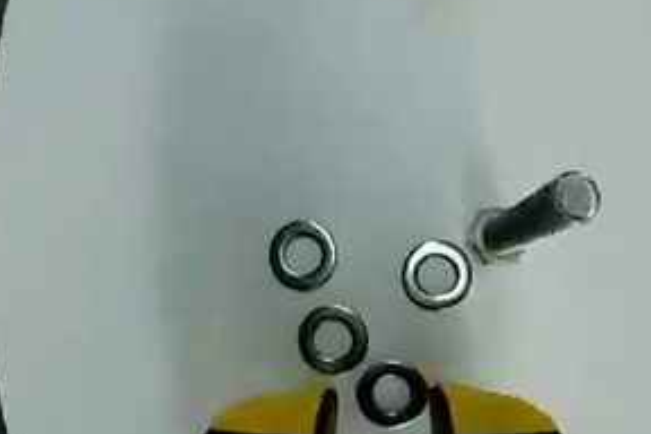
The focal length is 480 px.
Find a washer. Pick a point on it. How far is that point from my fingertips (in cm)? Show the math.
Where the fingertips would meet: at (402, 375), depth ≈ 12.8 cm
Washer: at (331, 315), depth ≈ 12.5 cm
Ahead = object depth - fingertip depth = 12.5 - 12.8 = -0.3 cm
Right of the fingertips ≈ -2.0 cm
Down from the fingertips ≈ -1.9 cm
Distance = sqrt(ahead^2 + right^2 + down^2) = sqrt((-0.3)^2 + (-2.0)^2 + (-1.9)^2) = 2.8 cm
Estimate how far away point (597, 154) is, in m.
0.133
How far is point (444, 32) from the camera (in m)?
0.145
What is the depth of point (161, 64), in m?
0.148
